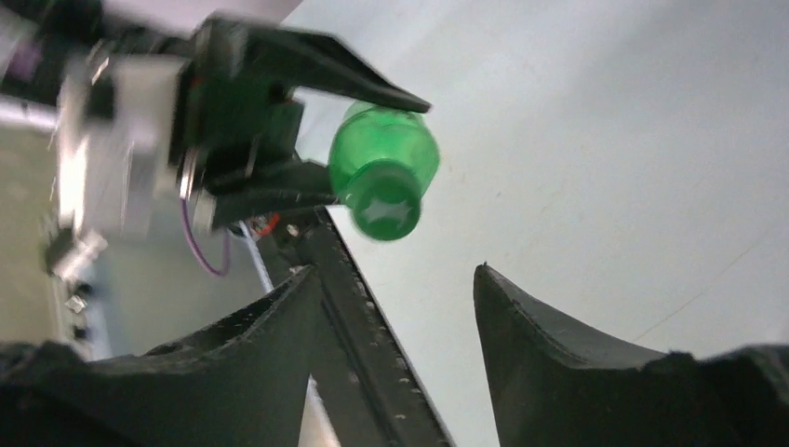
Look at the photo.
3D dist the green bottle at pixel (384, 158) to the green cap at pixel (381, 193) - 2.1 centimetres
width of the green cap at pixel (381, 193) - 3.0 centimetres
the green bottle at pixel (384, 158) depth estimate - 17.4 centimetres
